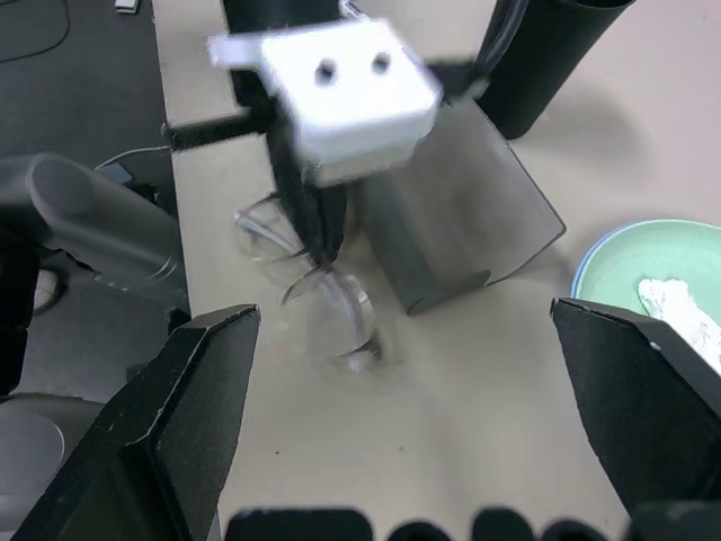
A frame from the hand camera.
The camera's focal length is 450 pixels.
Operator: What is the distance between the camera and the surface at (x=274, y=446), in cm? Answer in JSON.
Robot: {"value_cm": 22.5}
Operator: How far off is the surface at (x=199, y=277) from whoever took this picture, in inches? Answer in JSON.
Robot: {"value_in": 10.3}
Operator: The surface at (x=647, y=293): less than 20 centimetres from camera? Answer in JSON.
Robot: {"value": false}
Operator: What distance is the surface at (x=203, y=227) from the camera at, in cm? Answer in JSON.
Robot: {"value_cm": 27.6}
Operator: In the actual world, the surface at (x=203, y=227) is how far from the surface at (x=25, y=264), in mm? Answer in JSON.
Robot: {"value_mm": 200}
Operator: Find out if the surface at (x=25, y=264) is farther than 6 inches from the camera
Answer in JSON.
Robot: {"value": true}
